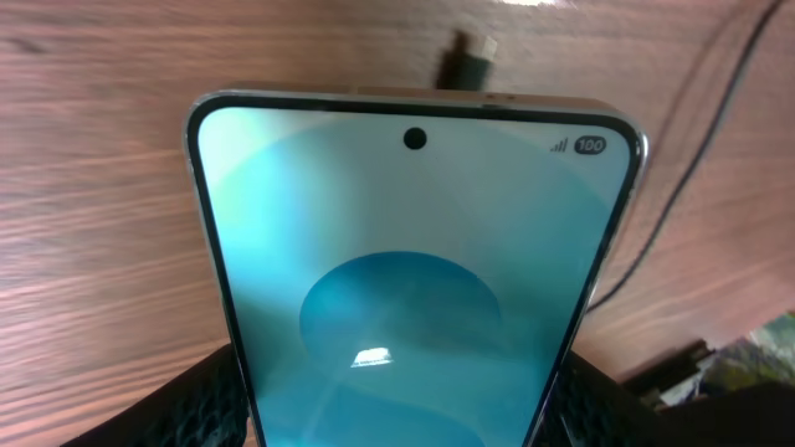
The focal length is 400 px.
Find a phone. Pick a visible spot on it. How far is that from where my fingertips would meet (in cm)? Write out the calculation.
Where the fingertips would meet: at (394, 367), depth ~ 9.5 cm
Phone: at (413, 209), depth ~ 6.7 cm
Ahead = object depth - fingertip depth = 6.7 - 9.5 = -2.8 cm
Right of the fingertips ~ 0.3 cm
Down from the fingertips ~ -3.6 cm
Distance = sqrt(ahead**2 + right**2 + down**2) = sqrt((-2.8)**2 + 0.3**2 + (-3.6)**2) = 4.6 cm
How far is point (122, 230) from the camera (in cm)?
11.4
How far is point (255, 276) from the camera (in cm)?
7.3
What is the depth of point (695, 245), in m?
0.310
